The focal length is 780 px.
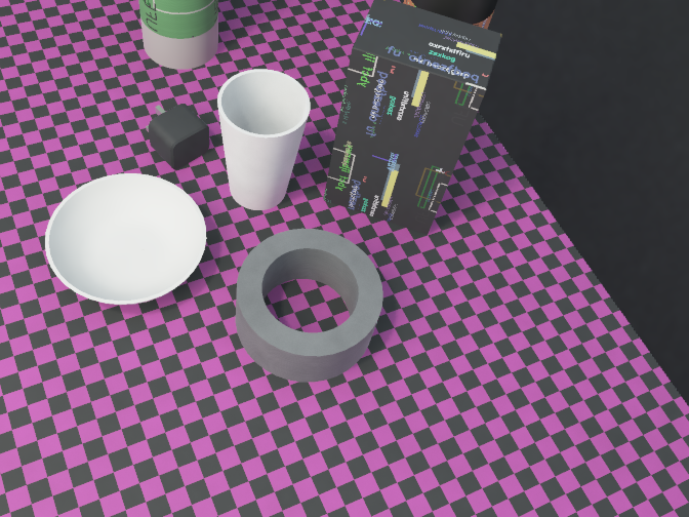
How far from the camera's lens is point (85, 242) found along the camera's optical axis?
649 millimetres

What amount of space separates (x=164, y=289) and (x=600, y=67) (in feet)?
2.452

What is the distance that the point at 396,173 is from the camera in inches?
25.78

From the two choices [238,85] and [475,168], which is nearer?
[238,85]

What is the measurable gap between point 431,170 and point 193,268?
0.685ft

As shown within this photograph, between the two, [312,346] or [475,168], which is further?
[475,168]

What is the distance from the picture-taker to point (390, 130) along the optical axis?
61.6cm

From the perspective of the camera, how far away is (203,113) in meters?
0.751

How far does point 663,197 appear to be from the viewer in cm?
106.0

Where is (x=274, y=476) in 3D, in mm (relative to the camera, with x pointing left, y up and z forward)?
(52, -161, 572)

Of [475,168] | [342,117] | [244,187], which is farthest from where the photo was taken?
[475,168]

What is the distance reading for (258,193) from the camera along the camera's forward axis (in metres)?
0.672

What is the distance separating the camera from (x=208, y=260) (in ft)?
2.177

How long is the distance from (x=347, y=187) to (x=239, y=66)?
20.1 centimetres

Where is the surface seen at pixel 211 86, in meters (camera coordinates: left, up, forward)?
(0.132, 0.171, 0.771)

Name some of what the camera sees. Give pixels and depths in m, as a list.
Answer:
- cup (261, 154): 0.620 m
- bowl (125, 238): 0.659 m
- charger (178, 135): 0.682 m
- box (407, 112): 0.595 m

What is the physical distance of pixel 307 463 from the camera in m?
0.581

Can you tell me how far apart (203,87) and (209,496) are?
0.403 meters
